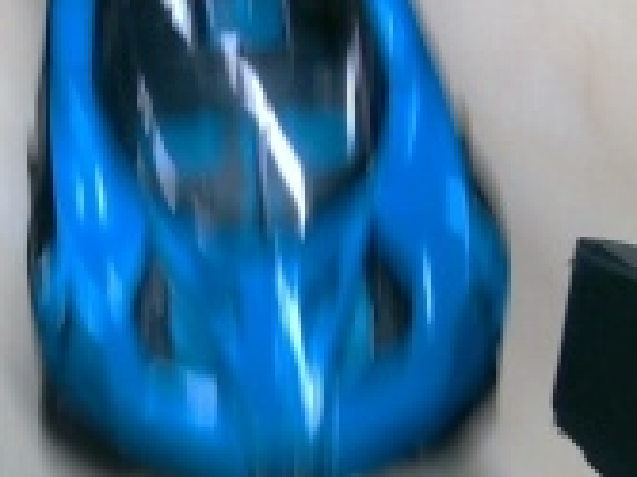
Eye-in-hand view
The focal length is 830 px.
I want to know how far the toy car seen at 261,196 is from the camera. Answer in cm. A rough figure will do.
12 centimeters
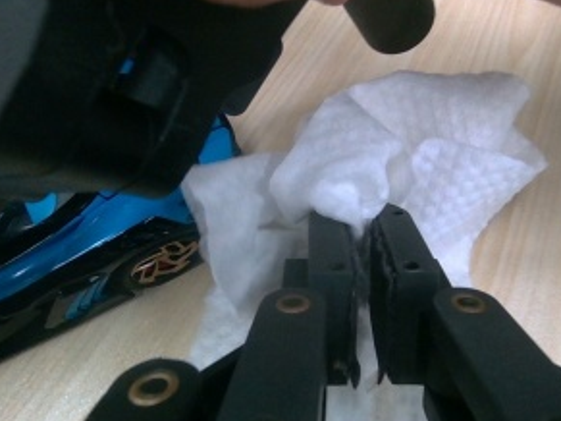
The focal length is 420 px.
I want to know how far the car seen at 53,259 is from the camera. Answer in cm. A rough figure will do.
9 centimeters
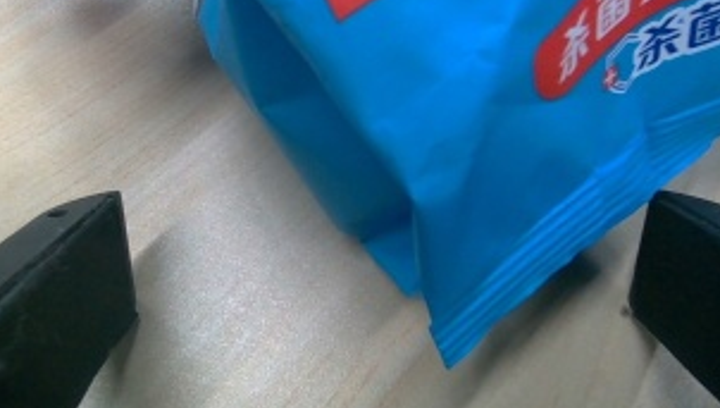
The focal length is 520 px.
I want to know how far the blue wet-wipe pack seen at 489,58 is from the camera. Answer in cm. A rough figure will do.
6 centimeters
